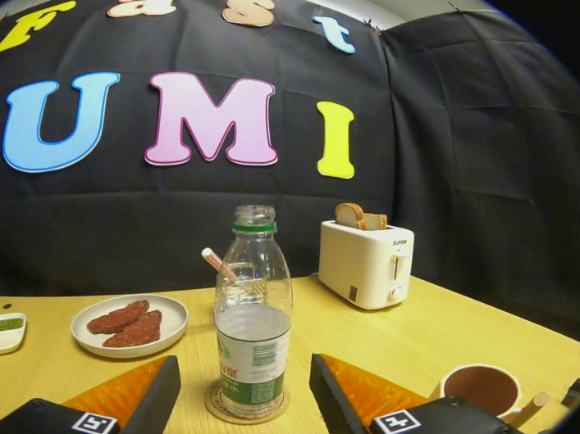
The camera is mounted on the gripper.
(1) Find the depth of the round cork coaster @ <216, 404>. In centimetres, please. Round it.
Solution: 19
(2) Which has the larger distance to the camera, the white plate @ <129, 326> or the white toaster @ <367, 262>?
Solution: white toaster
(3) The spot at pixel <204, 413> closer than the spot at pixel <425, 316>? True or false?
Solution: true
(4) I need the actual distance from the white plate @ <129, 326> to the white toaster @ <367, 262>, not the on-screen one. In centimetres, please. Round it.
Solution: 42
